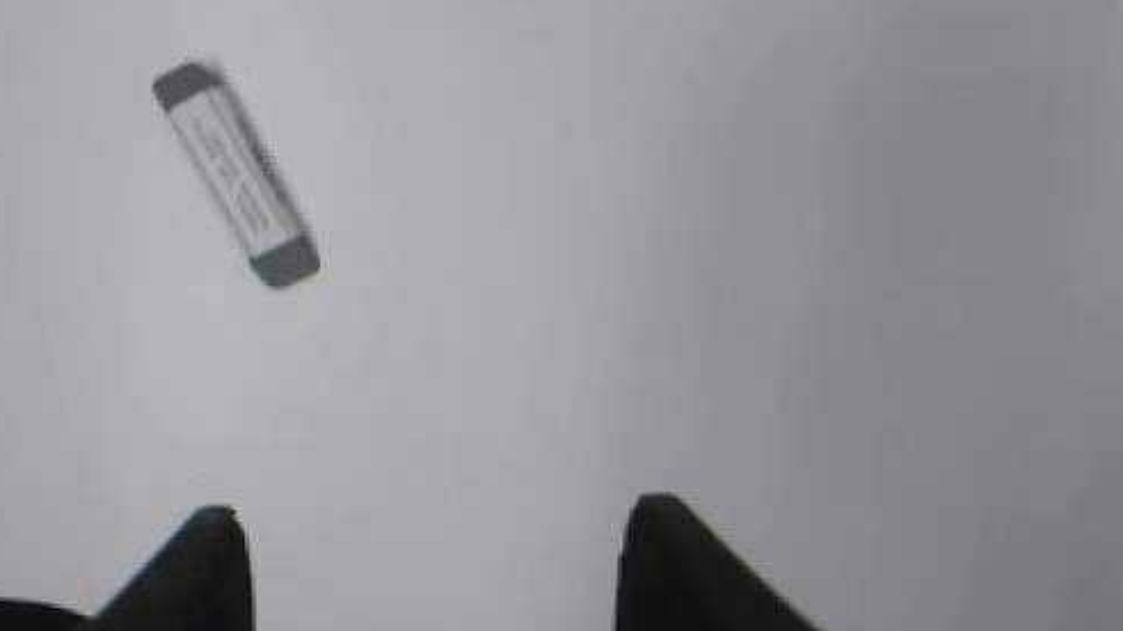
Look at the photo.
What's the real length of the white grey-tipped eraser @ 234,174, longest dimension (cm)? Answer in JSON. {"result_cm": 6.4}
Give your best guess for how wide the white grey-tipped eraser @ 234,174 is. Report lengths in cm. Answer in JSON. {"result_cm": 2.0}
